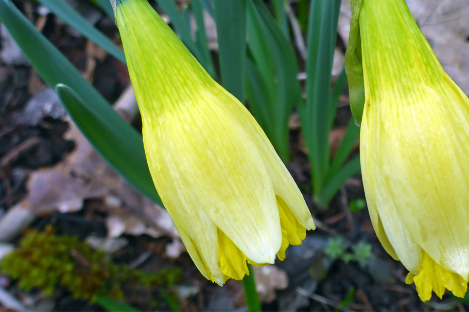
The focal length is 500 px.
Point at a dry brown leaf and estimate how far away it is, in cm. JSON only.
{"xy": [438, 5], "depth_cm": 19.1}
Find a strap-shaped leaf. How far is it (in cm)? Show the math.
Location: (109, 143)
Opposite edges: (57, 85), (161, 205)
Size in pixels = sqrt((161 - 57)^2 + (205 - 85)^2) = 159 px
True size: about 3.2 cm
Distance from the camera = focal length * true size / size in pixels = 500 * 3.2 / 159 = 10.1 cm
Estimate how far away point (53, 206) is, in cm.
15.1
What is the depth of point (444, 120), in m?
0.07
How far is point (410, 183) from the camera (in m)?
0.07
